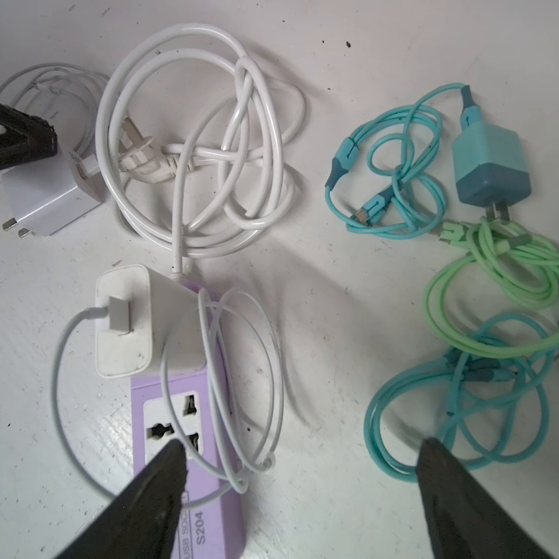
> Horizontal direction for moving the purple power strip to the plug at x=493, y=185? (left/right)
right
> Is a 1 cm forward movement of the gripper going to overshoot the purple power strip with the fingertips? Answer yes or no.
No.
